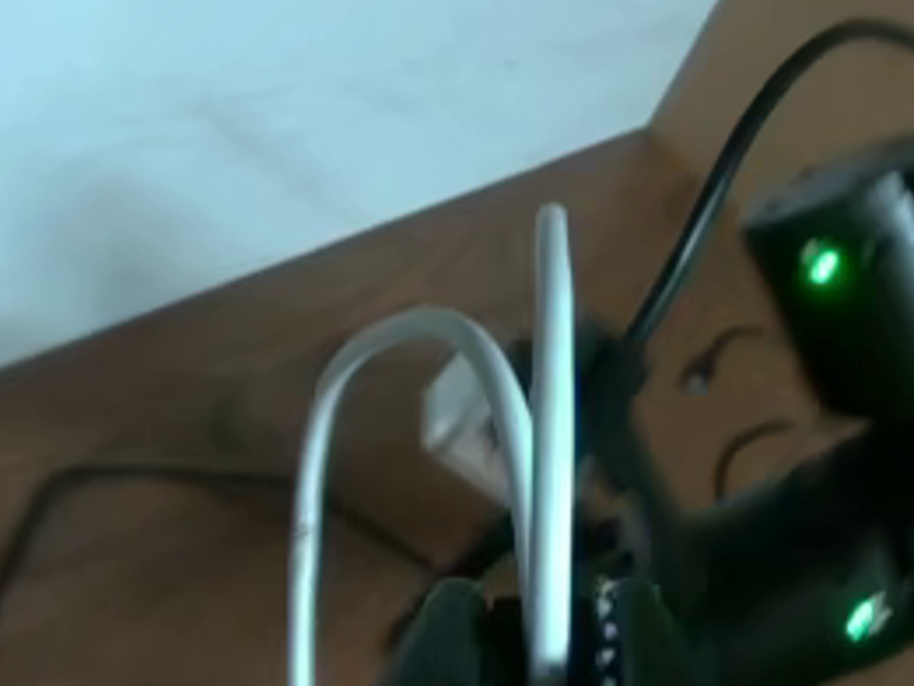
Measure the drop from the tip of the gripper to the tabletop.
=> To bring its tips level with the tabletop, the hand must descend 17.4 inches.
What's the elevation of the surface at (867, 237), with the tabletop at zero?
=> The surface at (867, 237) is 15.6 inches above the tabletop.
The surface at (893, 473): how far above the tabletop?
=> Relative to the tabletop, the height of the surface at (893, 473) is 13.4 inches.
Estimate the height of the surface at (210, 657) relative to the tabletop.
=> Relative to the tabletop, the height of the surface at (210, 657) is 0.0 inches.
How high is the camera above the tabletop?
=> The camera is 20.5 inches above the tabletop.
